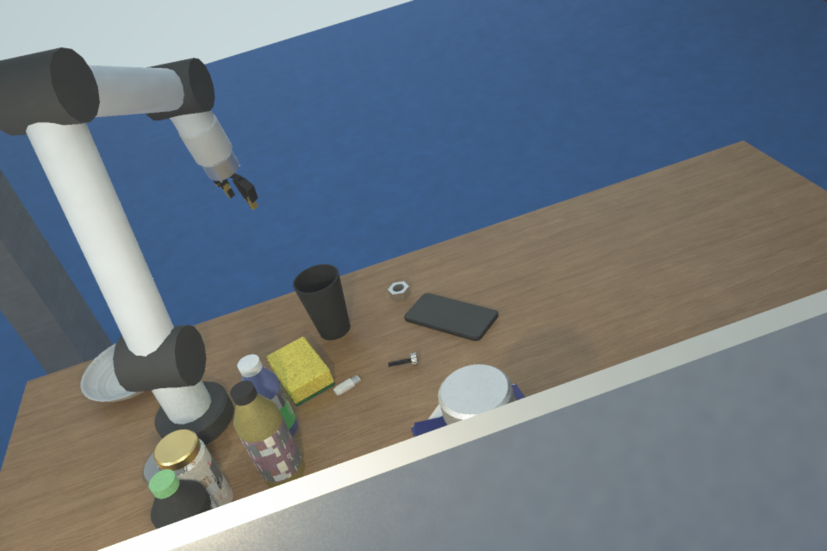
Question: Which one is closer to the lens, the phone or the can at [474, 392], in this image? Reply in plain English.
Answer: The can, it seems.

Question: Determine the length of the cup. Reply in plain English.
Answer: It's 12.3 centimeters long.

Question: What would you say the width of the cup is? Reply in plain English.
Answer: I'd put it at 6.3 centimeters.

